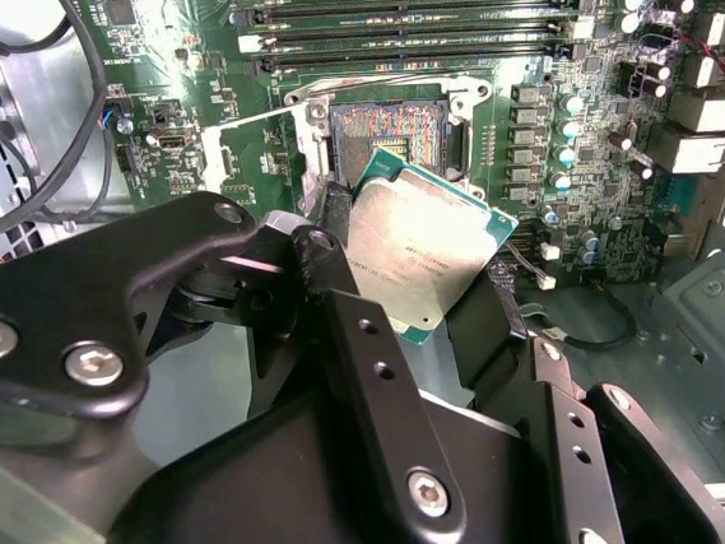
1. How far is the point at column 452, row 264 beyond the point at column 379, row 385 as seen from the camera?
2.6 in
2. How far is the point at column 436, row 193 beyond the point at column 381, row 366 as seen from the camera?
2.1 in
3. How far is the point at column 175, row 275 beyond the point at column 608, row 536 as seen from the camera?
0.9 in
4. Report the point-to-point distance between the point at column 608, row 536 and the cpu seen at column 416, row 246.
3.4 in
